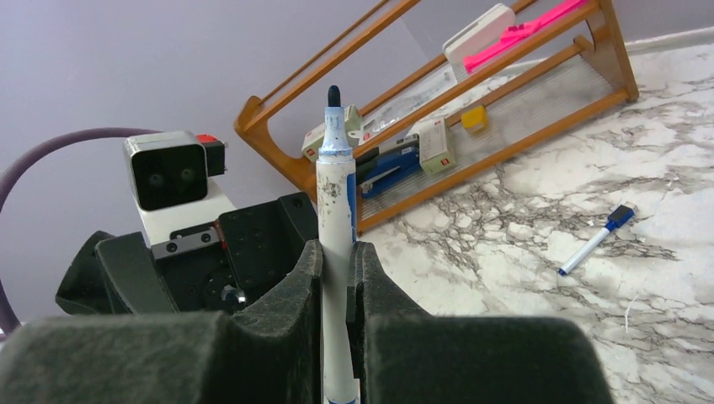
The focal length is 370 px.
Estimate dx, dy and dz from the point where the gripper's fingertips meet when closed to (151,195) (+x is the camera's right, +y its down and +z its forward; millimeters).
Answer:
(-120, -24, 72)

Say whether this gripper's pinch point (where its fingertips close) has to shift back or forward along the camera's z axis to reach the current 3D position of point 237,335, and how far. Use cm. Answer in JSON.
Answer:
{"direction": "back", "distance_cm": 11.4}

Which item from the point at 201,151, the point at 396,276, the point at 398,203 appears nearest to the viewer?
the point at 201,151

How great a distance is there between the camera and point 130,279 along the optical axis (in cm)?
17.4

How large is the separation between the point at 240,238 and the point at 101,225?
0.501 m

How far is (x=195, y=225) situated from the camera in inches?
9.09

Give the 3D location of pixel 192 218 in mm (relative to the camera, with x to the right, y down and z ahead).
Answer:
(-107, 9, 233)

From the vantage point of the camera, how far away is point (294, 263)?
9.34 inches

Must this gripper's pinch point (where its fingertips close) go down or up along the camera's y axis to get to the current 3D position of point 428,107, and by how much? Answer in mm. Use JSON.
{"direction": "up", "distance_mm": 155}

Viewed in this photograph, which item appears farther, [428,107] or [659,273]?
[428,107]

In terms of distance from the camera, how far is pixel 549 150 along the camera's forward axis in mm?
538

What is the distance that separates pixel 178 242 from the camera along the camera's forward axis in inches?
8.43

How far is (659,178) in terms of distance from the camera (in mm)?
407

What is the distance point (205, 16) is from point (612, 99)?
2.134 ft

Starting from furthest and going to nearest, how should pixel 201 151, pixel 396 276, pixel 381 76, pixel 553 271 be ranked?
pixel 381 76 > pixel 396 276 > pixel 553 271 > pixel 201 151

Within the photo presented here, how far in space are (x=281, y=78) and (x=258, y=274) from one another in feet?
1.880

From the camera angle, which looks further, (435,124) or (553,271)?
(435,124)

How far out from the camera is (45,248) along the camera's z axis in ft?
1.814

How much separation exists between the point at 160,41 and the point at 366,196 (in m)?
0.454

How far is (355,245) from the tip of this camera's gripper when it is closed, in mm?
14

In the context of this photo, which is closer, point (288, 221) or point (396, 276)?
point (288, 221)

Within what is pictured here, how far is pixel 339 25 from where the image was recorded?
759mm

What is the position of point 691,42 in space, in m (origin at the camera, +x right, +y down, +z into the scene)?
(0.456, -0.223, 0.497)

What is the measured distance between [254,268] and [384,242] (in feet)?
1.441

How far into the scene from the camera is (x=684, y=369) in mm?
298

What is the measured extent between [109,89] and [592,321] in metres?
0.724

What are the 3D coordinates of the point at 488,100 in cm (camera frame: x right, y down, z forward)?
(24.6, -19.8, 69.3)
